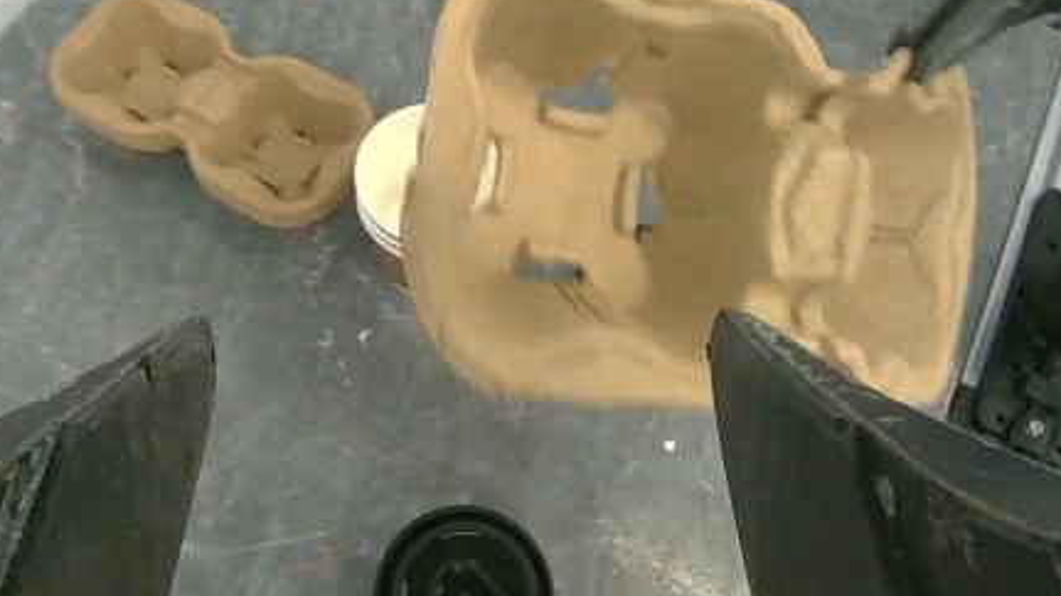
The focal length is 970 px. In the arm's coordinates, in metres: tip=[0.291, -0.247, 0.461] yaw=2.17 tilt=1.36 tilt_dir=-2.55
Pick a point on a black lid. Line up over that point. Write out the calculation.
Black lid: at (464, 587)
Where the gripper would land: (441, 589)
Error right in the picture ≈ 0.011 m
Error up in the picture ≈ 0.001 m
Picture right, in the arm's axes = (cos(yaw), sin(yaw)) = (cos(2.17), sin(2.17)) = (-0.564, 0.826)
Picture up, in the arm's axes = (-sin(yaw), cos(yaw)) = (-0.826, -0.564)
Move = error right × picture right + error up × picture up = 0.011 × (-0.564, 0.826) + 0.001 × (-0.826, -0.564) = (-0.007, 0.009) m
New position = tip + move = (0.291, -0.247) + (-0.007, 0.009) = (0.284, -0.238) m
Length of the move = √((-0.007)² + 0.009²) = 0.011 m
Lined up to begin with (within 0.02 m)? 0.011 < 0.02, so yes
